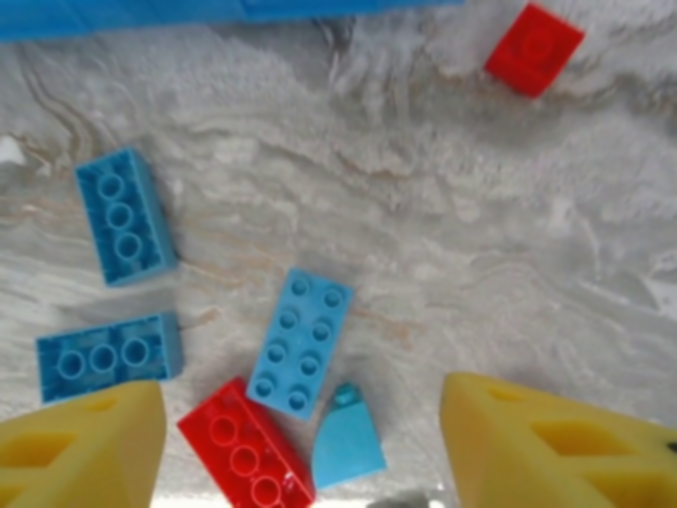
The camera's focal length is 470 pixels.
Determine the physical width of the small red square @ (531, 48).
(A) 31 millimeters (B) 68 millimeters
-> (A) 31 millimeters
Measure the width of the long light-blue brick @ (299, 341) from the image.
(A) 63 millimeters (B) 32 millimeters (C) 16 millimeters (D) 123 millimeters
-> (B) 32 millimeters
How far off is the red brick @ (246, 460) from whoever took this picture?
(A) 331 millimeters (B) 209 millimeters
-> (B) 209 millimeters
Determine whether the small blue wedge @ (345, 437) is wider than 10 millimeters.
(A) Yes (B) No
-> (A) Yes
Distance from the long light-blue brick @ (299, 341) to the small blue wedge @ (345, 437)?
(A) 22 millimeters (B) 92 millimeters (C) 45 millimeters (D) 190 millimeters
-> (C) 45 millimeters
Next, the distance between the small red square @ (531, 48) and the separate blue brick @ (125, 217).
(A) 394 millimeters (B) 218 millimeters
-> (B) 218 millimeters
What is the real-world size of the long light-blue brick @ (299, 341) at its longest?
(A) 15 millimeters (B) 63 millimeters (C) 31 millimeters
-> (B) 63 millimeters
